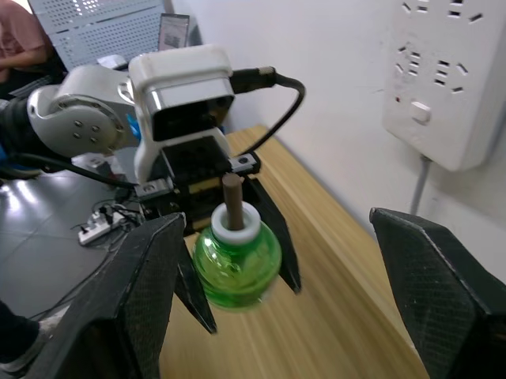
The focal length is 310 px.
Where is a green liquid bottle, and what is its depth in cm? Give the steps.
Location: (238, 262)
Opposite edges: (200, 235), (274, 279)
Apparent size = sqrt((274 - 200)^2 + (279 - 235)^2) = 86 px
Physical size ≈ 3.7 cm
Distance from the camera = focal length * physical size / apparent size = 310 * 3.7 / 86 = 13.3 cm
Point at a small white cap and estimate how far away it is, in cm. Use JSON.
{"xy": [232, 237], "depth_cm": 12.0}
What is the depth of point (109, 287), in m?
0.06
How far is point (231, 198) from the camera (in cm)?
11.0
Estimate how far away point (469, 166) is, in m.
0.21
